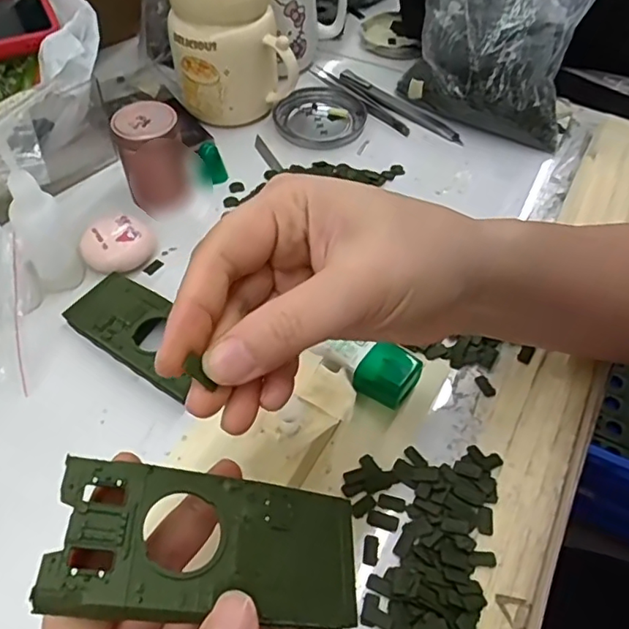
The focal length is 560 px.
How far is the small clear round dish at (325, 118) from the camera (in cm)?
48.8
